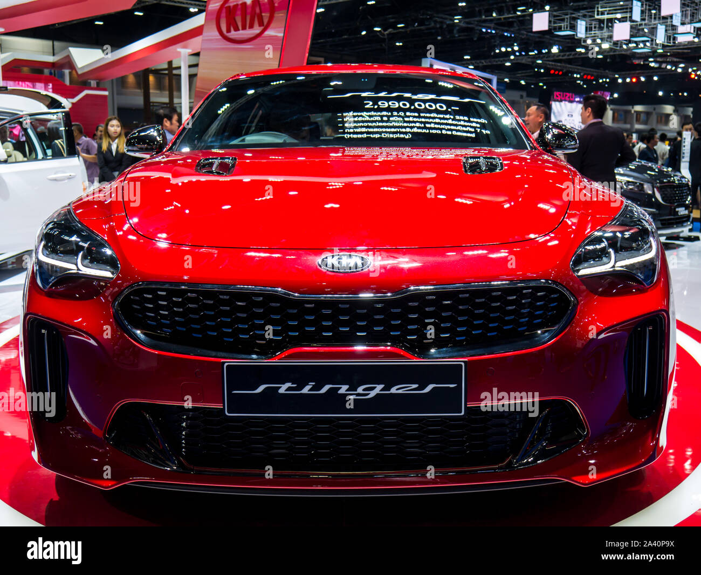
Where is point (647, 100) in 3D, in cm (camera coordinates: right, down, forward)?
(1632, -1027, 3638)

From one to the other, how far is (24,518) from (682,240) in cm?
760

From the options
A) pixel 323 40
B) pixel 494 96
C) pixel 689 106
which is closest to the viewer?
pixel 494 96

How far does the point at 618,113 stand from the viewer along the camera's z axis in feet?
120

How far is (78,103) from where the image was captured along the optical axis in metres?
17.8

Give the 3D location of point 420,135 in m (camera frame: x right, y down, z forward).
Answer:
(0.25, -0.55, 2.39)

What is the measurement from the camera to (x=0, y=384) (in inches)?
110

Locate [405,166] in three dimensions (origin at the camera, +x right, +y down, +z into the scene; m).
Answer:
(0.16, -0.34, 1.87)

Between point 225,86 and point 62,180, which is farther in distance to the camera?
point 62,180

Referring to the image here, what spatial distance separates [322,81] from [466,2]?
19.8m

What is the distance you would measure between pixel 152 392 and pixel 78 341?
21 cm

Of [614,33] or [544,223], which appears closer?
[544,223]

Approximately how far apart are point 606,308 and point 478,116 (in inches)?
52.8

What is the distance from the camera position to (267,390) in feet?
4.55

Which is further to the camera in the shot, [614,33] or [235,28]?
[614,33]

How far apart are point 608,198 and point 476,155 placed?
0.45 metres

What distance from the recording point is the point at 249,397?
1.39 metres

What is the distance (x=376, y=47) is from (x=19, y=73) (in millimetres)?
13503

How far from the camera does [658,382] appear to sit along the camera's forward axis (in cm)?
151

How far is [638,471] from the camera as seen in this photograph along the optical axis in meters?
2.01

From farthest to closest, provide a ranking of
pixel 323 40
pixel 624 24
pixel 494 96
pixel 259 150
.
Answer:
pixel 323 40
pixel 624 24
pixel 494 96
pixel 259 150

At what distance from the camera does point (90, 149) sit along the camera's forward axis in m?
9.55

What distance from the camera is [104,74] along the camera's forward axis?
19.0 m
